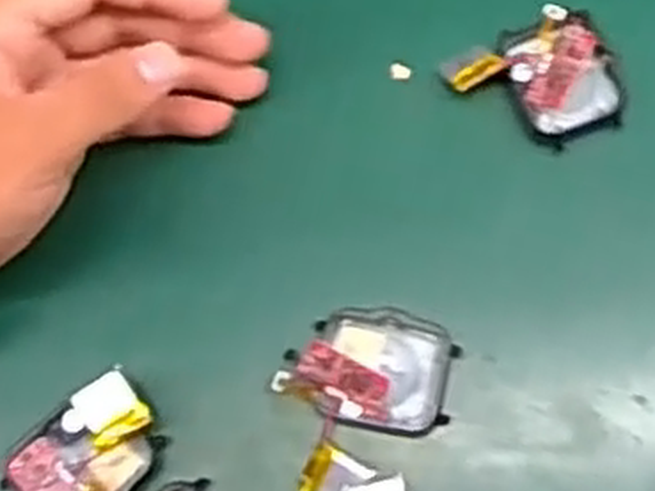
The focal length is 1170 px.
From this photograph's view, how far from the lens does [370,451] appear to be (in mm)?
397

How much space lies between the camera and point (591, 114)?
1.327ft

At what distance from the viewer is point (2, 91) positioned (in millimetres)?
360

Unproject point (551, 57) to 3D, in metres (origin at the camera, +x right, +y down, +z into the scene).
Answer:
(0.079, -0.066, 0.402)

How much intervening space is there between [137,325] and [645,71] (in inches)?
8.00

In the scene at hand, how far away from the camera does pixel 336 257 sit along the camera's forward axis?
0.415m

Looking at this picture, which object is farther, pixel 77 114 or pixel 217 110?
pixel 217 110

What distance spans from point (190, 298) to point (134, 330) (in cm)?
2.2

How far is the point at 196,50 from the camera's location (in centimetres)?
40.0

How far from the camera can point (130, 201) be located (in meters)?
0.421

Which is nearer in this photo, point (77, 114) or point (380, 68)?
point (77, 114)

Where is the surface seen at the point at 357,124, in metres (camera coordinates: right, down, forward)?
(0.011, -0.044, 0.419)

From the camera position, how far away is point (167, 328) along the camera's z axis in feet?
1.357

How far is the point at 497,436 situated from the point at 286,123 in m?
0.133

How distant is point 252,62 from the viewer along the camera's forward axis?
1.320 ft

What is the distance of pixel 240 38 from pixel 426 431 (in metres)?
0.146

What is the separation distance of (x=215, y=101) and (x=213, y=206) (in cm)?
3.8

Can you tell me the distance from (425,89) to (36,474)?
18.5 cm

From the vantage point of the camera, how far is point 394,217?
1.359ft

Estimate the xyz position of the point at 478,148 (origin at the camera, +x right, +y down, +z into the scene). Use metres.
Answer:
(0.054, -0.035, 0.411)
